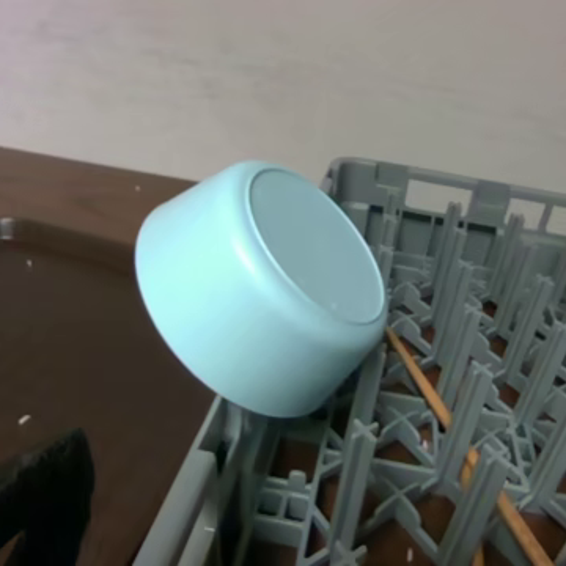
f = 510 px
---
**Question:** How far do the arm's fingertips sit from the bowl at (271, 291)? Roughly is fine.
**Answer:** Roughly 10 cm

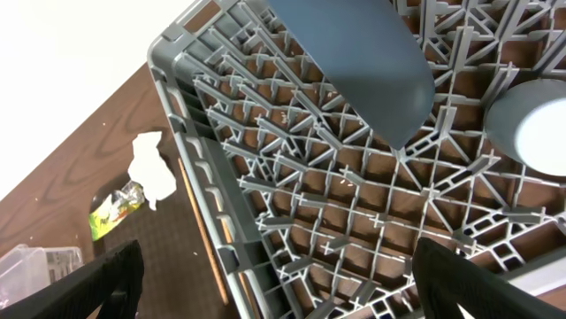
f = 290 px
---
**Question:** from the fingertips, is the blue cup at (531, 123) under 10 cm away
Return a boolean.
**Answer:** False

